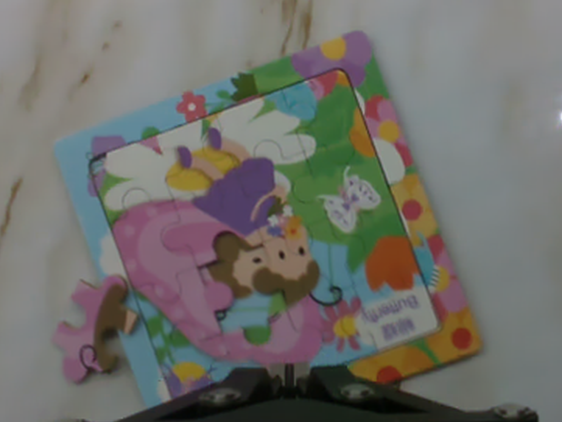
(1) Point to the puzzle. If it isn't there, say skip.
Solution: [273, 212]
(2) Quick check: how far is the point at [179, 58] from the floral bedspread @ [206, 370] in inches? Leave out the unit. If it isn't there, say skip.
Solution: skip
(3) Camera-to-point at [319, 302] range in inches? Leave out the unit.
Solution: 12.1
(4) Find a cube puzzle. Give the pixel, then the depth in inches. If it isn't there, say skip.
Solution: skip
